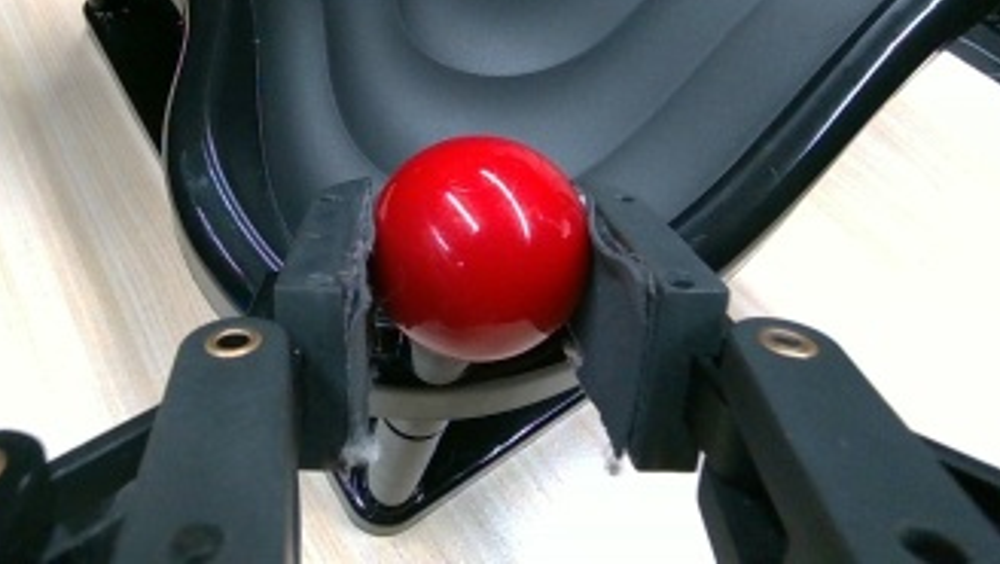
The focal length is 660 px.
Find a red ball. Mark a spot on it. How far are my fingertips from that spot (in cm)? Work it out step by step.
Where the fingertips would meet: at (465, 249), depth ~ 11.2 cm
Red ball: at (480, 211), depth ~ 8.7 cm
Ahead = object depth - fingertip depth = 8.7 - 11.2 = -2.5 cm
Right of the fingertips ~ 0.0 cm
Down from the fingertips ~ -0.7 cm
Distance = sqrt(ahead**2 + right**2 + down**2) = sqrt((-2.5)**2 + 0.0**2 + (-0.7)**2) = 2.6 cm
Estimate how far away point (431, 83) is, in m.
0.15
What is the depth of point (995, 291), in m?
0.29
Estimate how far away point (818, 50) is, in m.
0.12
